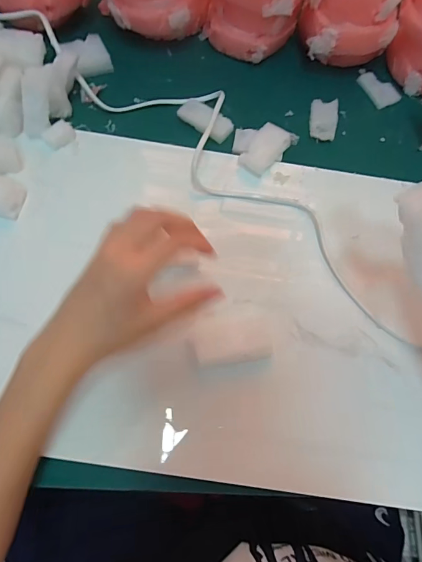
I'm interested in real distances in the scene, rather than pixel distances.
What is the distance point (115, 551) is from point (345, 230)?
0.404 metres

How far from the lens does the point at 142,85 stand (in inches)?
16.42

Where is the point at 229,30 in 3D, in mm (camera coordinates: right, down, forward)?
(21, -280, 416)

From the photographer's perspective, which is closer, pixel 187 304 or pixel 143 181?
pixel 187 304

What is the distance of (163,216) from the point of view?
247 millimetres

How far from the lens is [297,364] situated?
31.3 cm

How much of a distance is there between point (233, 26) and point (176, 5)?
2.75 inches

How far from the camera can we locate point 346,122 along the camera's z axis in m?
0.417

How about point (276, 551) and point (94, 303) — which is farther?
point (276, 551)

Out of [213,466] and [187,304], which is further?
[213,466]

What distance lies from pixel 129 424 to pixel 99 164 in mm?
256

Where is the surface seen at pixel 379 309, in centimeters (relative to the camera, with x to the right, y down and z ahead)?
(15.0, 2.5, 33.2)

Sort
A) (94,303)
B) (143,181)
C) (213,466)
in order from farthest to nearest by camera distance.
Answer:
(143,181) → (213,466) → (94,303)

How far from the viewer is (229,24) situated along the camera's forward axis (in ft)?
1.369

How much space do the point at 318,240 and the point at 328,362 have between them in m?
0.114

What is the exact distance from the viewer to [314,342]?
322mm

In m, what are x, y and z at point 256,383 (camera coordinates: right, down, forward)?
(0.037, 0.084, 0.305)

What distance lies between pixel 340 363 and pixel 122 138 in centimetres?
30.6

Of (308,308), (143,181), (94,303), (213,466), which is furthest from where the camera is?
(143,181)

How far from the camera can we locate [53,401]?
233mm

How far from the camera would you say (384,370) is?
318 mm

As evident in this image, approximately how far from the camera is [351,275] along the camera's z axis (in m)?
0.343

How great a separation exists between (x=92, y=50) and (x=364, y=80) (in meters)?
0.308
